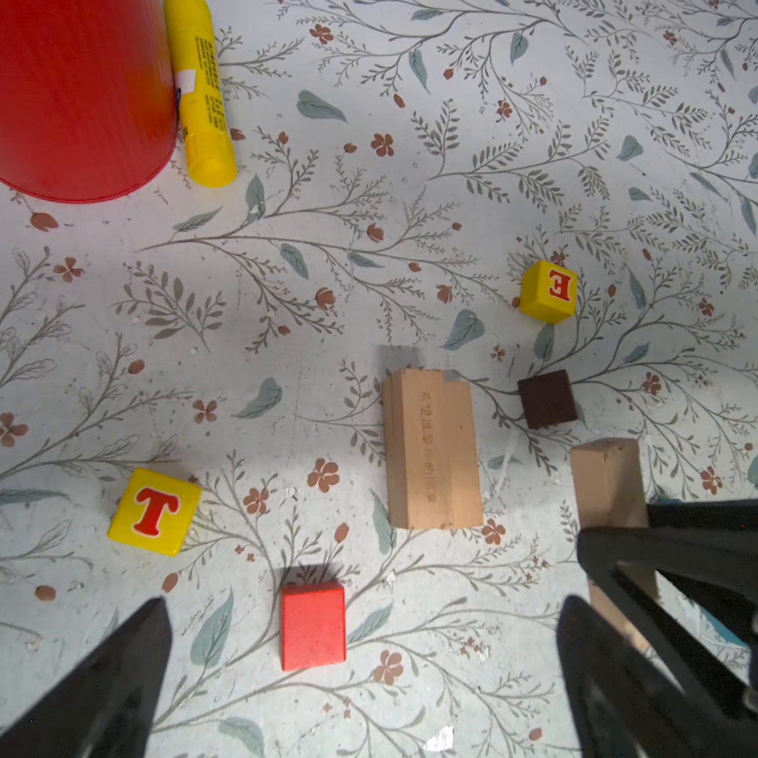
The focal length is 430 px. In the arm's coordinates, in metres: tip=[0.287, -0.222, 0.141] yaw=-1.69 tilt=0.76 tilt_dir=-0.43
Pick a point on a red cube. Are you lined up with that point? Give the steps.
Red cube: at (312, 624)
Going straight down, the gripper lands at: (287, 555)
Error right in the picture ≈ 0.011 m
Error up in the picture ≈ -0.027 m
Picture right, in the arm's axes = (cos(yaw), sin(yaw)) = (cos(-1.69), sin(-1.69)) = (-0.119, -0.993)
Picture up, in the arm's axes = (-sin(yaw), cos(yaw)) = (0.993, -0.119)
Move = error right × picture right + error up × picture up = 0.011 × (-0.119, -0.993) + (-0.027) × (0.993, -0.119) = (-0.028, -0.008) m
Goal = tip + move = (0.287, -0.222) + (-0.028, -0.008) = (0.259, -0.230) m
Length of the move = √((-0.028)² + (-0.008)²) = 0.029 m
Lined up (within 0.02 m)? 0.029 ≥ 0.02, so no
